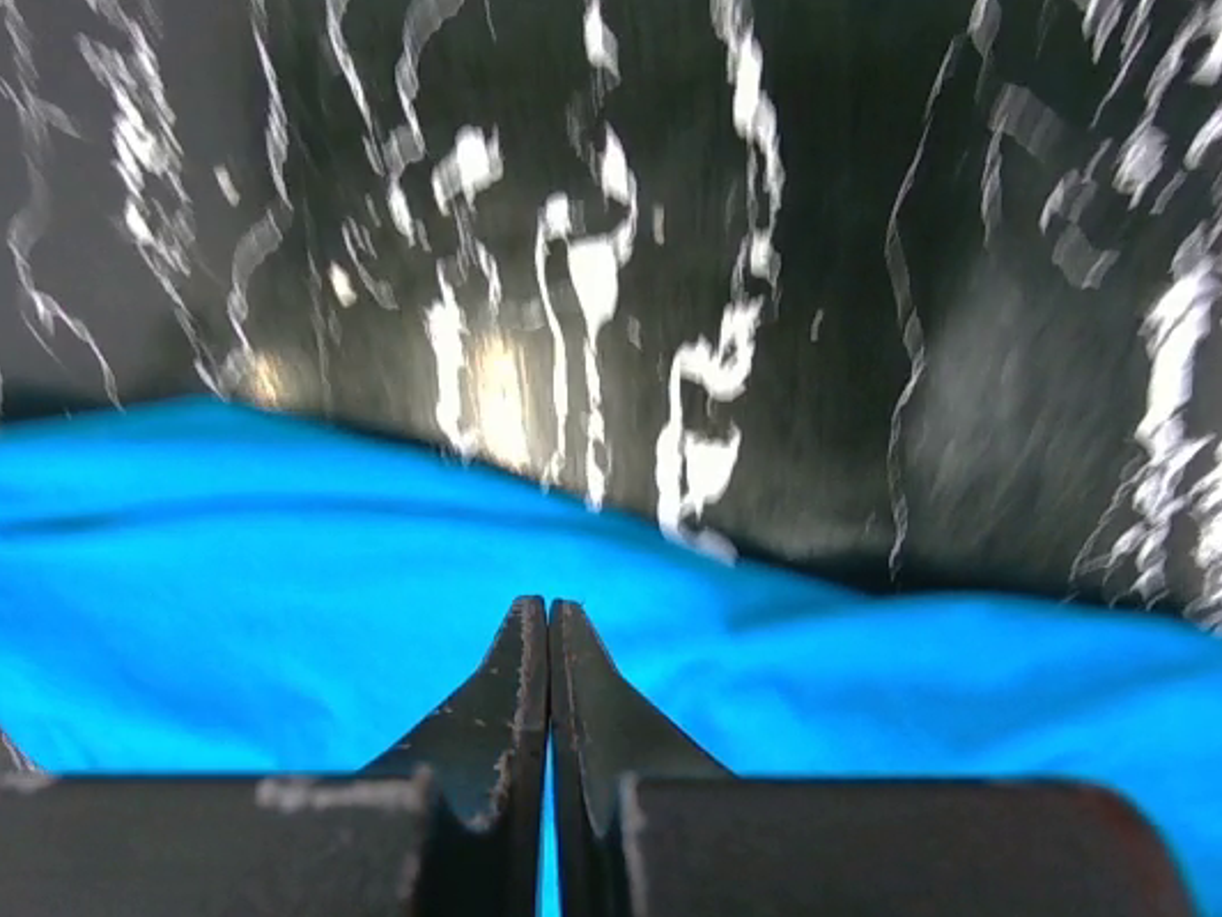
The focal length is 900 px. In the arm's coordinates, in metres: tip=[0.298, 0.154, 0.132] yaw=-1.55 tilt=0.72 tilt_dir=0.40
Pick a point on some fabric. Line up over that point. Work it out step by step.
Fabric: at (178, 584)
Going straight down, the gripper lands at: (679, 490)
Offset right in the picture ≈ -0.160 m
Offset up in the picture ≈ -0.036 m
Picture right, in the arm's axes = (cos(yaw), sin(yaw)) = (cos(-1.55), sin(-1.55)) = (0.021, -1.000)
Picture up, in the arm's axes = (-sin(yaw), cos(yaw)) = (1.000, 0.021)
Move = offset right × picture right + offset up × picture up = -0.160 × (0.021, -1.000) + (-0.036) × (1.000, 0.021) = (-0.039, 0.159) m
Goal = tip + move = (0.298, 0.154) + (-0.039, 0.159) = (0.259, 0.313) m
Distance to move = √((-0.039)² + 0.159²) = 0.164 m
Lined up before moving (within 0.02 m)? 0.164 ≥ 0.02, so no
